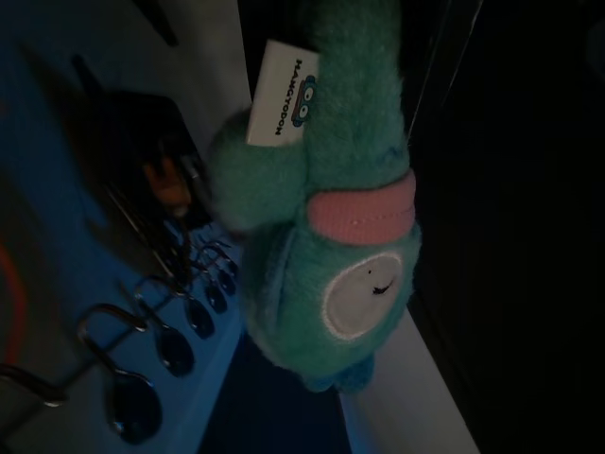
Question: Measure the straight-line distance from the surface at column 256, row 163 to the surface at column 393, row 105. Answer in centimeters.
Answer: 2.7 cm

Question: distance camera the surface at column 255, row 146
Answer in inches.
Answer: 2.6 in

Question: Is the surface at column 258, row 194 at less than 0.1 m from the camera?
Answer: yes

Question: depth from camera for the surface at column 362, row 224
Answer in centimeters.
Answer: 7.5 cm

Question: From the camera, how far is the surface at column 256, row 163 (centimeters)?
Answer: 6.8 cm

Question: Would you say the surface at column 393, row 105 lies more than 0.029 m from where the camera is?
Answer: yes

